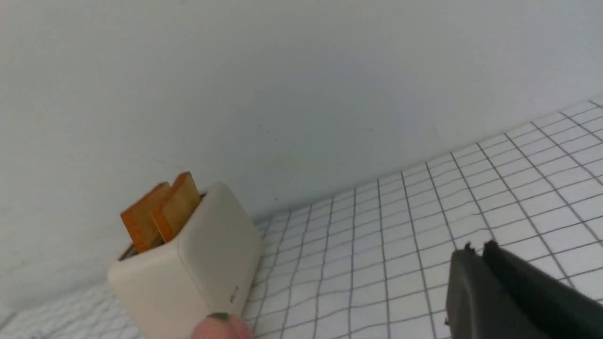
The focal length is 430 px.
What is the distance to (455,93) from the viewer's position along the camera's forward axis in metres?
0.725

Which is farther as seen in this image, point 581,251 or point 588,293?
point 581,251

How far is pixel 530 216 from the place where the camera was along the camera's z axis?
537mm

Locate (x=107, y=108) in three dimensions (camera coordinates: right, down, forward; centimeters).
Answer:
(-37.1, -12.5, 78.4)

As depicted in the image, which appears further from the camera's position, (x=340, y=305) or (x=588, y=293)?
(x=340, y=305)

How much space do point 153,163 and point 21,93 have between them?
0.262 metres

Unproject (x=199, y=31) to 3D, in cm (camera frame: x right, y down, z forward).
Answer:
(-18.2, -24.0, 70.5)

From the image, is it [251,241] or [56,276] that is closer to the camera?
[251,241]

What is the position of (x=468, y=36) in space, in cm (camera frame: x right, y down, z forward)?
(25.0, -22.4, 68.0)

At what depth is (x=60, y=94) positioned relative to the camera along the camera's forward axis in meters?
0.778

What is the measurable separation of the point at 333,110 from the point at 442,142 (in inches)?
8.07

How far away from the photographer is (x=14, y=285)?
99.9cm

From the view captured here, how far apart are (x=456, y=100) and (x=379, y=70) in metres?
0.141

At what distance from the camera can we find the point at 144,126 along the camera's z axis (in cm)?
79.7

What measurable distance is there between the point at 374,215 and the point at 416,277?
190 mm

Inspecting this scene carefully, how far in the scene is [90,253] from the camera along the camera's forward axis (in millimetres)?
938

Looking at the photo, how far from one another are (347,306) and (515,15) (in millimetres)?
507

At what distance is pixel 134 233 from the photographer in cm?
55.7

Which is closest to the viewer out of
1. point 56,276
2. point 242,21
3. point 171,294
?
point 171,294

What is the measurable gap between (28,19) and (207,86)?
31.5 cm

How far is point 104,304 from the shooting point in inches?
33.41

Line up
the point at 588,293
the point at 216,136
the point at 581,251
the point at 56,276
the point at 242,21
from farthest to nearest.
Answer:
1. the point at 56,276
2. the point at 216,136
3. the point at 242,21
4. the point at 581,251
5. the point at 588,293

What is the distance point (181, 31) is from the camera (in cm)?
70.8
